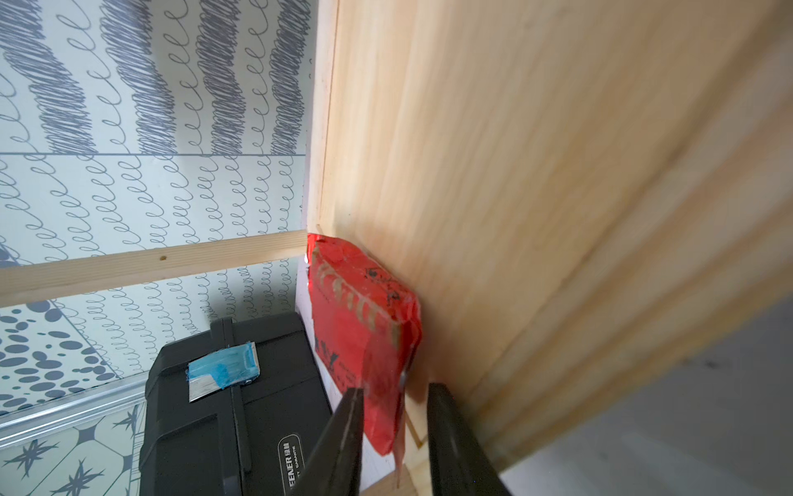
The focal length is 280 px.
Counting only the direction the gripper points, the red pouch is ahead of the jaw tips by 1.3cm.
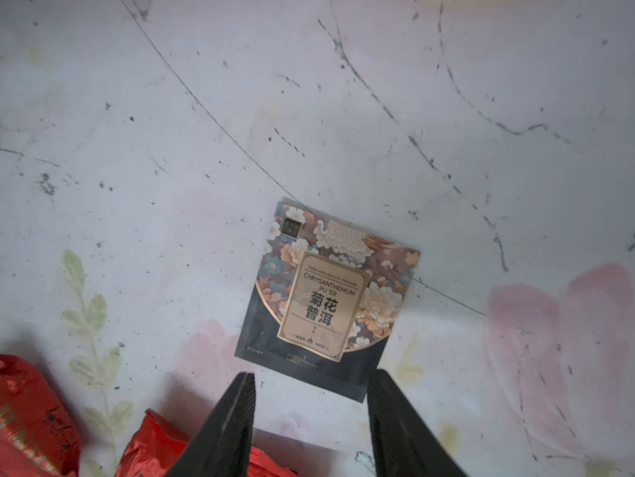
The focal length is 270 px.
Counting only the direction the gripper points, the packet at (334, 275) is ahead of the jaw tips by 6.0cm.
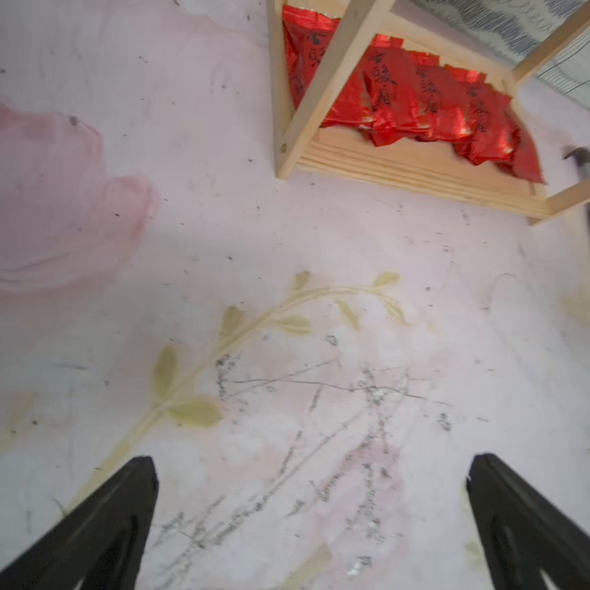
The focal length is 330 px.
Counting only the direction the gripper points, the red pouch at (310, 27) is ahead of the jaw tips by 23.3cm.
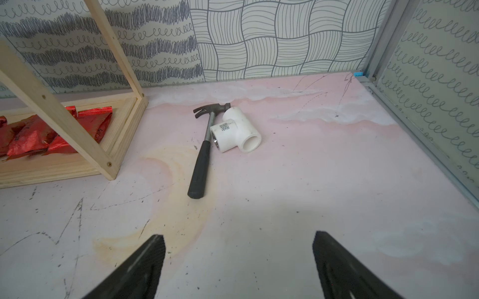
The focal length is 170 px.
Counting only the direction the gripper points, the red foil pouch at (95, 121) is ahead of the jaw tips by 19.2cm.
